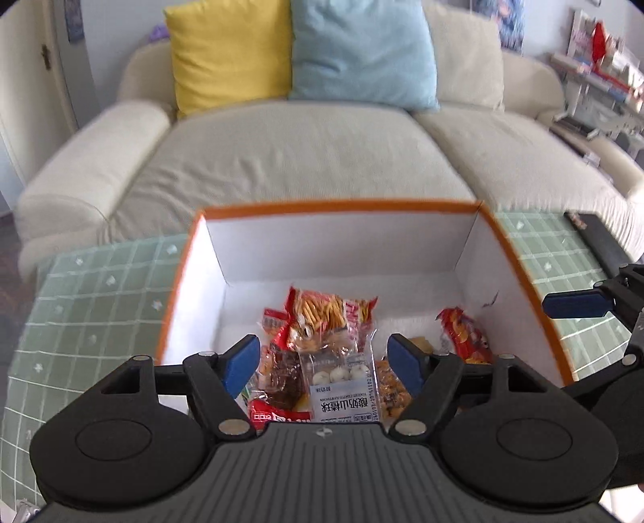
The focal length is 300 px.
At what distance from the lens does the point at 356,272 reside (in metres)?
0.348

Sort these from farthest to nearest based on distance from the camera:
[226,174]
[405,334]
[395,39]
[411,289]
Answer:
[395,39] > [226,174] > [411,289] > [405,334]

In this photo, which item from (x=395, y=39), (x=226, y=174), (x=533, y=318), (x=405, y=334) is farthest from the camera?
(x=395, y=39)

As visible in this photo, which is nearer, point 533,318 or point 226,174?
point 533,318

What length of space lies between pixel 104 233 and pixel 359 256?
0.463 metres

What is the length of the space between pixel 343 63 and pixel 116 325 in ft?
2.651

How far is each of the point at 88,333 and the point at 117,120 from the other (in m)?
0.684

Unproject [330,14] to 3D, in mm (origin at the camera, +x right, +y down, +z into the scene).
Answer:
(18, -715, 617)

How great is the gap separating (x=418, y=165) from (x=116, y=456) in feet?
1.978

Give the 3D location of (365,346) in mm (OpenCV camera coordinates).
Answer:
(35, 65, 247)

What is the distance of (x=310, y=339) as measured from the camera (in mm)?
254

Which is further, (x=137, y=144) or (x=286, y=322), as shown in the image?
(x=137, y=144)

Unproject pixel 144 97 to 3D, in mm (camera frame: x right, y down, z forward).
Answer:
(-620, -593, 778)

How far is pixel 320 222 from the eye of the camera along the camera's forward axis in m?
0.290

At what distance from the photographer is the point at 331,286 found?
345 mm

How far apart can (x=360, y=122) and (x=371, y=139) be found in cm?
9.2

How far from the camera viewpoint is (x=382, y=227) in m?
0.299

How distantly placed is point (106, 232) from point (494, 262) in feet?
1.976

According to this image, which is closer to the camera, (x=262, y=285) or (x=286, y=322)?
(x=286, y=322)

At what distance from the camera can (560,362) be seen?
169 millimetres

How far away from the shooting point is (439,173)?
0.540 m

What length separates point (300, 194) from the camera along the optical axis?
0.475m

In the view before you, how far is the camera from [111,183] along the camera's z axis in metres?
0.509
